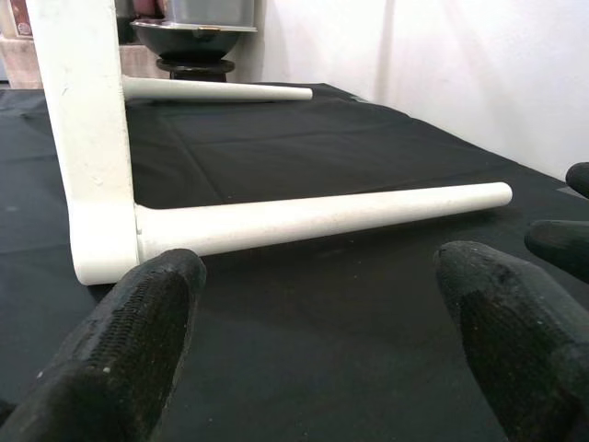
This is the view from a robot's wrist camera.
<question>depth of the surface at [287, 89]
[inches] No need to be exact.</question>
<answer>32</answer>
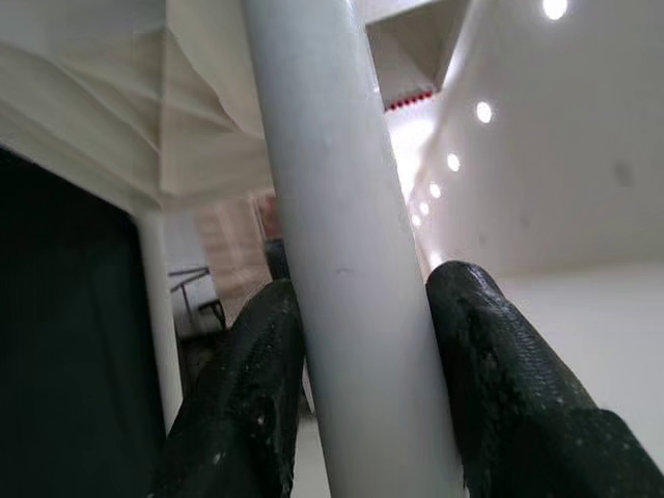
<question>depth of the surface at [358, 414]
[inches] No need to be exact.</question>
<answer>3</answer>
